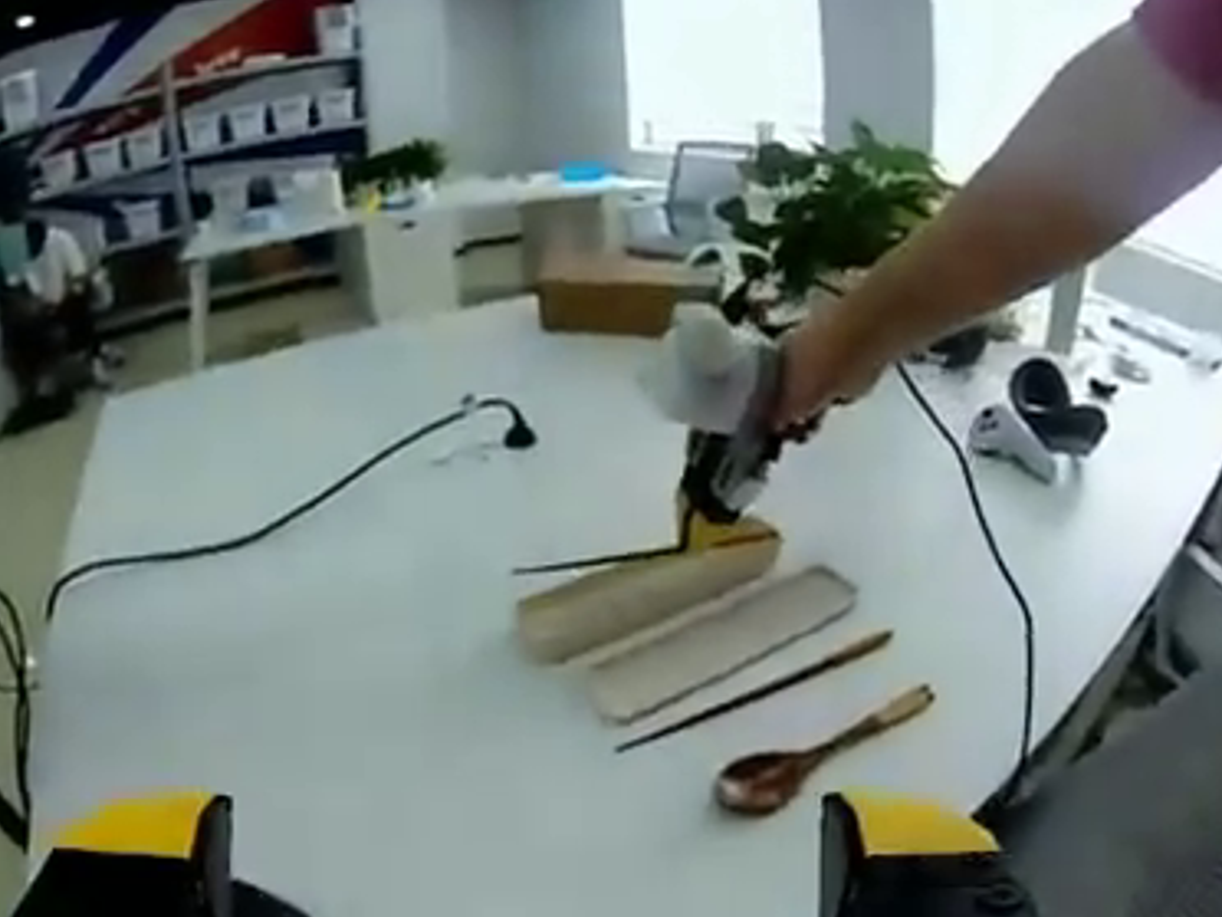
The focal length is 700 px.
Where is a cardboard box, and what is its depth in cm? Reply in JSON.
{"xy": [596, 294], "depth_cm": 114.2}
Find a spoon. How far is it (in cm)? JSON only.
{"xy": [763, 780], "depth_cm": 36.5}
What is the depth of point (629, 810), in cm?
37.1
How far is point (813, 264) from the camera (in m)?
1.090
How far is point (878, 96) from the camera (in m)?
2.635
